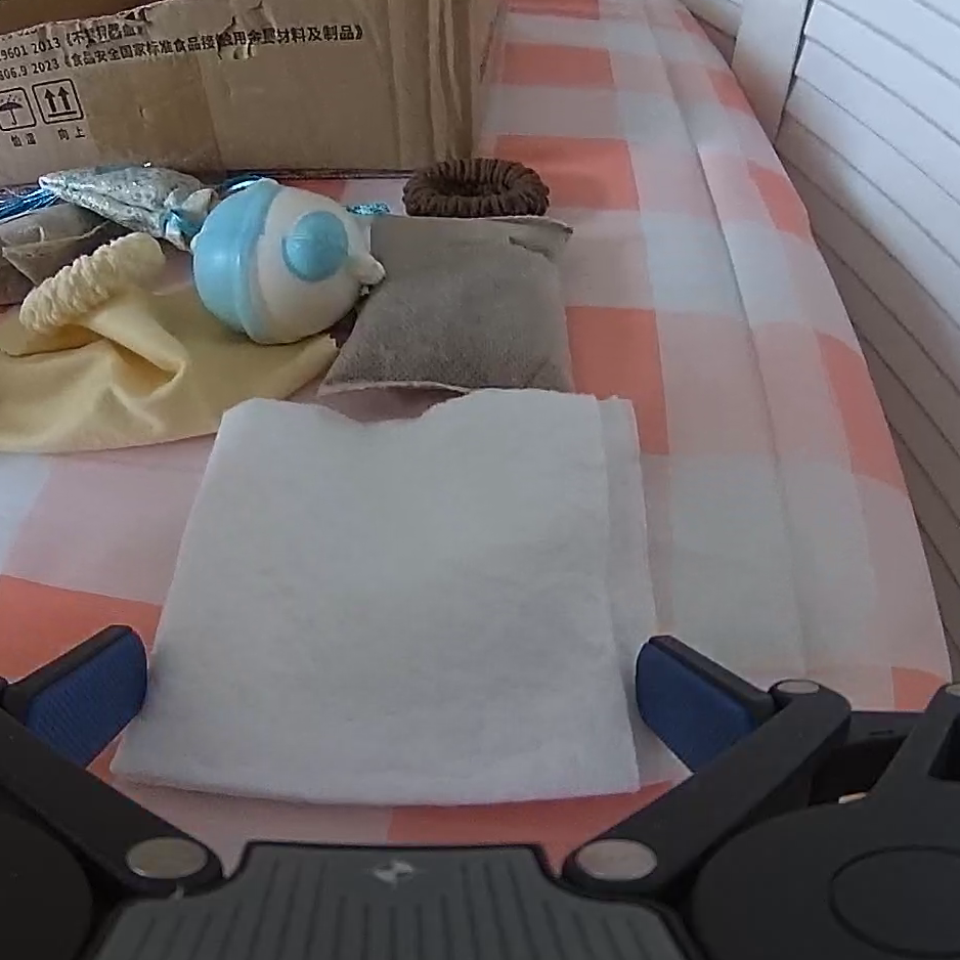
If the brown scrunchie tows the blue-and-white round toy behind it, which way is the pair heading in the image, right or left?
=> right
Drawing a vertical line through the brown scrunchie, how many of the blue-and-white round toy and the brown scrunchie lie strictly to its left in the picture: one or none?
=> one
